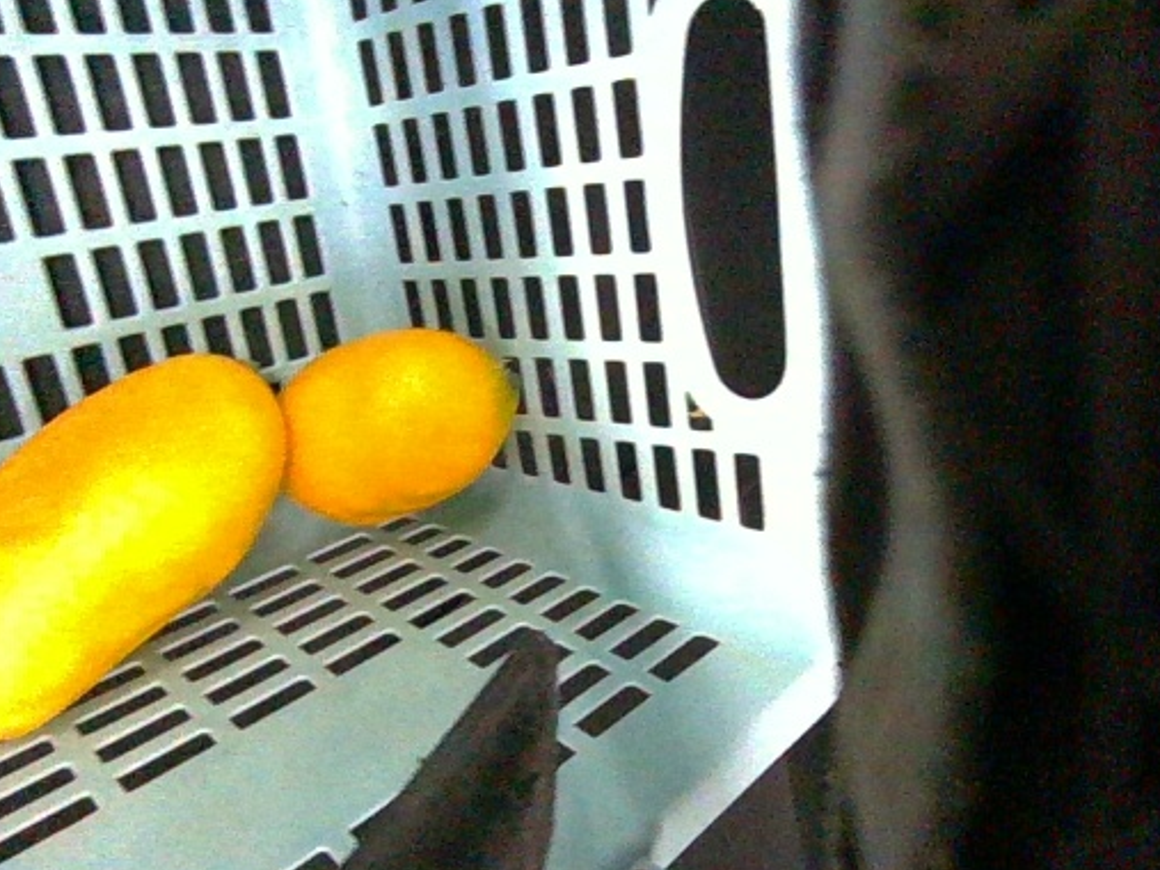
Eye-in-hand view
**Which is the closer of the two, the mango seen at (85, 539) or the lemon seen at (392, 420)?
Options: the lemon | the mango**
the mango

**From the lemon seen at (392, 420), how far is the mango seen at (85, 539)?
Options: 46 mm | 95 mm | 199 mm**
95 mm

**How far should the jaws open to grab the lemon seen at (392, 420)?
Options: 317 mm | 79 mm | 158 mm**
79 mm

